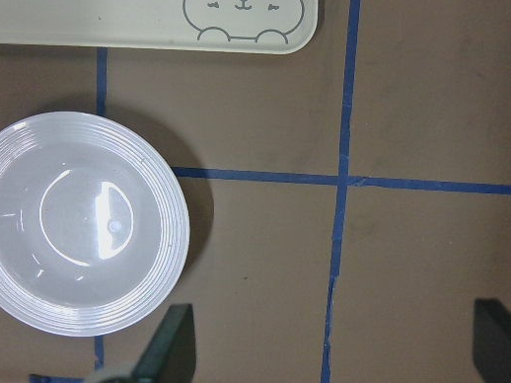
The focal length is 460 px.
(1) hmm, the round white plate located at <85, 222>... left of my hand or right? Use a full sentence.
Solution: To center on the round white plate located at <85, 222>, the arm must translate left.
(2) Compute the distance along the gripper's forward axis from the finger tips to the round white plate located at <85, 222>. Use a full sentence.
Solution: The round white plate located at <85, 222> lies ahead of the gripper tips, along the gripper axis, by 30.3 cm.
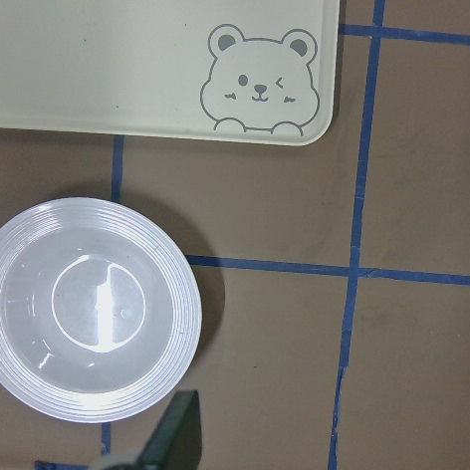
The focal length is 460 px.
(3) hmm, the round white plate located at <93, 311>... left of my hand or right? Use a full sentence.
Solution: To center on the round white plate located at <93, 311>, the arm must translate left.
(4) Compute the distance along the gripper's forward axis from the finger tips to the round white plate located at <93, 311>. Use a full sentence.
Solution: The round white plate located at <93, 311> lies ahead of the gripper tips, along the gripper axis, by 30.9 cm.
